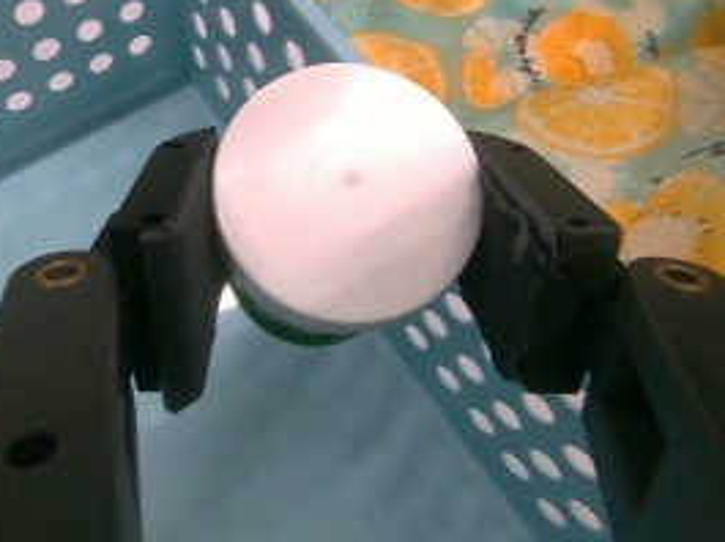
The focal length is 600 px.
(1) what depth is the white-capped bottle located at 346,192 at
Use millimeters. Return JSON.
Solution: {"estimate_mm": 80}
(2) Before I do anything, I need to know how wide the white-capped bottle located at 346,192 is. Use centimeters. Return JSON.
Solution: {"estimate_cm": 3.8}
